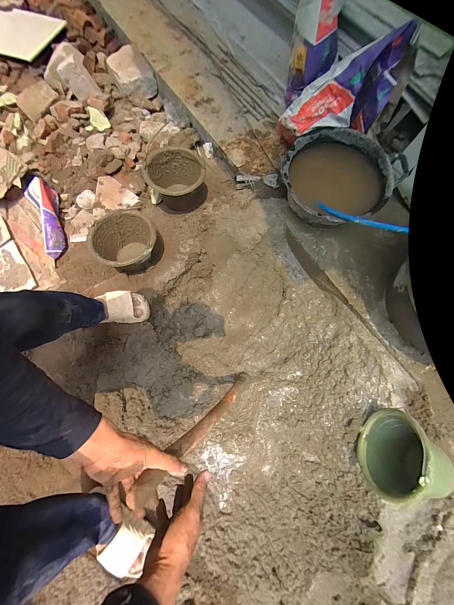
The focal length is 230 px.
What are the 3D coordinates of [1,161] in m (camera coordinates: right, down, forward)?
(-1.002, -0.624, 1.008)

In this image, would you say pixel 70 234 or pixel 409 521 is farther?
pixel 70 234

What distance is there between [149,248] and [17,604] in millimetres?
903

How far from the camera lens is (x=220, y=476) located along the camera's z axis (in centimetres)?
88.6

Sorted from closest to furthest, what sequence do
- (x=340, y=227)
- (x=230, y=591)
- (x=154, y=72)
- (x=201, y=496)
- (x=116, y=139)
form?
(x=201, y=496), (x=230, y=591), (x=340, y=227), (x=116, y=139), (x=154, y=72)

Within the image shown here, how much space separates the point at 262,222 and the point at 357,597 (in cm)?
143.4

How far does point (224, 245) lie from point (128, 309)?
0.524 m

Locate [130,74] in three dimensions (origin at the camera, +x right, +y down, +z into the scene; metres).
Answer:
(-0.568, -1.344, 1.337)

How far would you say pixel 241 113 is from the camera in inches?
49.96

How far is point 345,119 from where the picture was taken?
37.59 inches

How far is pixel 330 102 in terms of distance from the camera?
93.2cm

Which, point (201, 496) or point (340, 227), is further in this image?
point (340, 227)

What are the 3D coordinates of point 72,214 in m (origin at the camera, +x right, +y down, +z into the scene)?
(-0.748, -0.427, 1.098)

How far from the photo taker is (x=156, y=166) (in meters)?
1.014

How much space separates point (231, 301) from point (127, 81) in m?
1.472

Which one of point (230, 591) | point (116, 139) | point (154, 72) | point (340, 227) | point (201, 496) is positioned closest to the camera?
point (201, 496)

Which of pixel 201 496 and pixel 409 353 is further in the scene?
pixel 409 353

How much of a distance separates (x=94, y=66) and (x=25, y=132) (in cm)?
64.5

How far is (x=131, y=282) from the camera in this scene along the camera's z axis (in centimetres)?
101.2

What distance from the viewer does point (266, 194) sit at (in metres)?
1.080

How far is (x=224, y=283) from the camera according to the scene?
1.133 metres

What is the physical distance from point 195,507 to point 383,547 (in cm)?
83.2

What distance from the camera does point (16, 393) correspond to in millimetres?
265
